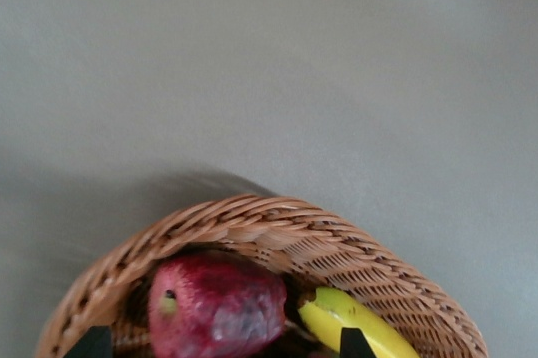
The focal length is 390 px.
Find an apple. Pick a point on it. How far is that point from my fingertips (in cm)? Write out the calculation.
Where the fingertips would meet: at (225, 349), depth ≈ 16.4 cm
Apple: at (215, 309), depth ≈ 20.6 cm
Ahead = object depth − fingertip depth = 20.6 − 16.4 = 4.2 cm
Right of the fingertips ≈ -0.8 cm
Down from the fingertips ≈ -0.6 cm
Distance = √(ahead² + right² + down²) = √(4.2² + (-0.8)² + (-0.6)²) = 4.3 cm
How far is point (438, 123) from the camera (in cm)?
31.6
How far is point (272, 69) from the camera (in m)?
0.268
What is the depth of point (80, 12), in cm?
22.9
